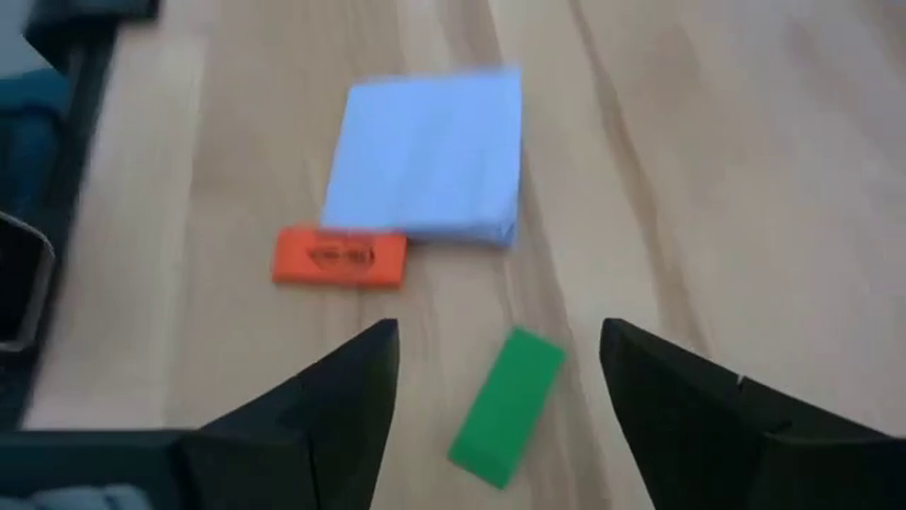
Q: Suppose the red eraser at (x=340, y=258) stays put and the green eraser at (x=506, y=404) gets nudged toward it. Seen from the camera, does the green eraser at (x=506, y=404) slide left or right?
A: left
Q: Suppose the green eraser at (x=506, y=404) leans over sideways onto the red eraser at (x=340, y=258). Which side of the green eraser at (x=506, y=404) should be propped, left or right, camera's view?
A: left
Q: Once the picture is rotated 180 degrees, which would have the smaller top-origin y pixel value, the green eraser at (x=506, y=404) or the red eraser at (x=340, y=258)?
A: the green eraser
